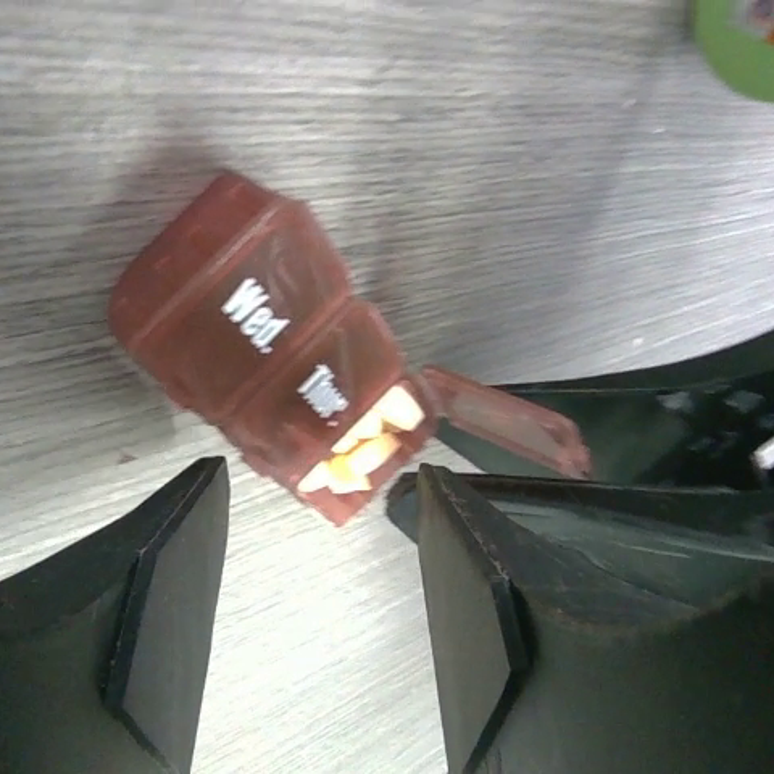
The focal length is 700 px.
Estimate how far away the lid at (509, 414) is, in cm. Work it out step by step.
Physical span ~ 1.2 cm
Edges: (497, 444), (517, 397)
Span in pixels = sqrt((517 - 497)**2 + (444 - 397)**2) = 51 px
Depth = focal length * physical span / span in pixels = 700 * 1.2 / 51 = 16.5 cm
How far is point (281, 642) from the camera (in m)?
0.227
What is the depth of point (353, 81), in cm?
13.8
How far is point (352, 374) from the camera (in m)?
0.144
